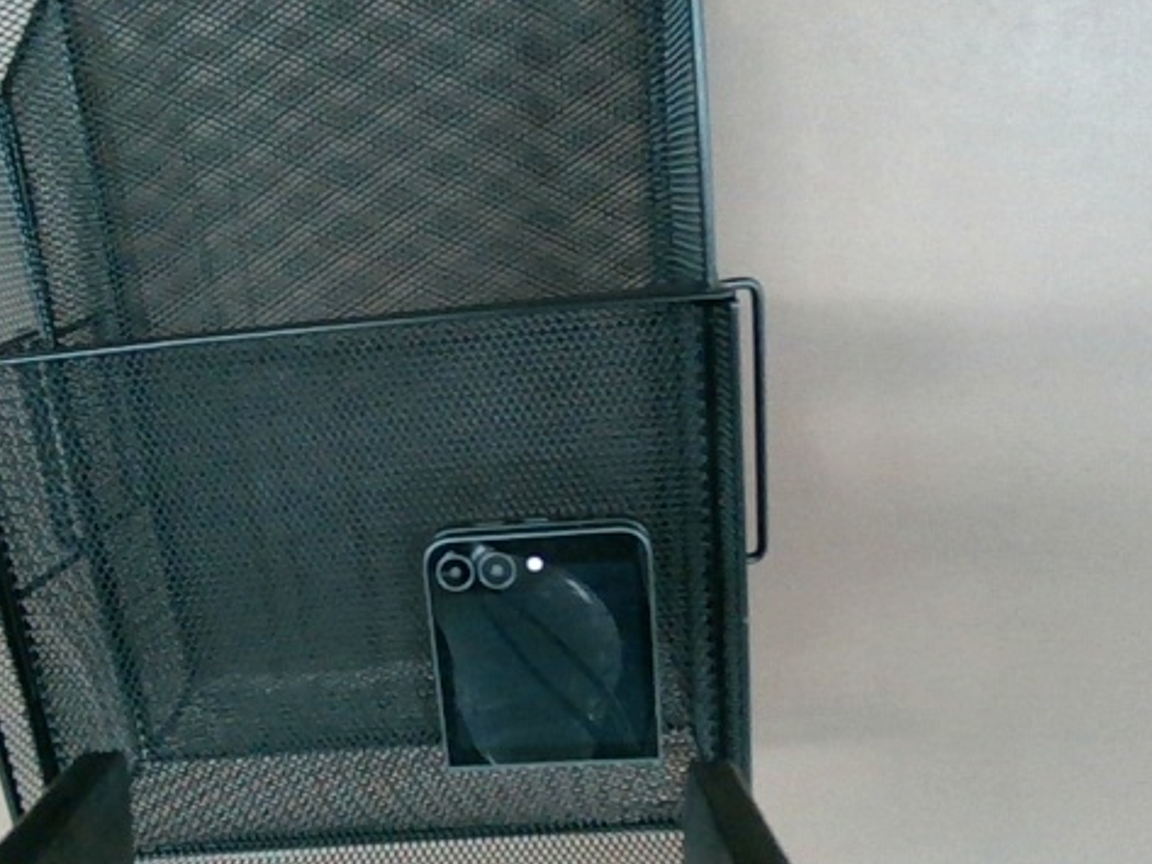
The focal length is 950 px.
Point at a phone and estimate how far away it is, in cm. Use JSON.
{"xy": [539, 604], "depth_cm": 29.8}
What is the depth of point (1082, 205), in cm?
39.6
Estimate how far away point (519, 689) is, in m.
0.308
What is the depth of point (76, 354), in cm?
27.3
